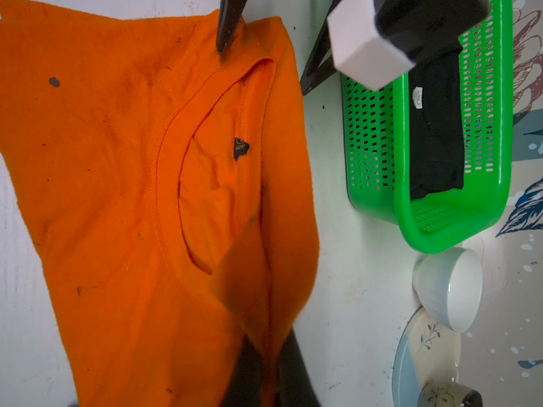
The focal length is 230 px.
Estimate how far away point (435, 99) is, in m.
0.336
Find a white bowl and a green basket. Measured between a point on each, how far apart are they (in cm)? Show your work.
White bowl: pixel (449, 289), depth ~ 32.8 cm
Green basket: pixel (452, 229), depth ~ 27.0 cm
Difference in the image plane ~ 9.7 cm
Depth difference = 32.8 - 27.0 = 5.8 cm
Total distance = sqrt(difference in the image plane**2 + depth difference**2) = sqrt(9.7**2 + 5.8**2) = 11.3 cm
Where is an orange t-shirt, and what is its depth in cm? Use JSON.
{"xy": [110, 169], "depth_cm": 16.7}
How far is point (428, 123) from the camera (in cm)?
33.1
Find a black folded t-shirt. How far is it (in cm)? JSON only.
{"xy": [434, 147], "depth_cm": 33.0}
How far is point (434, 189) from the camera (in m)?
0.341
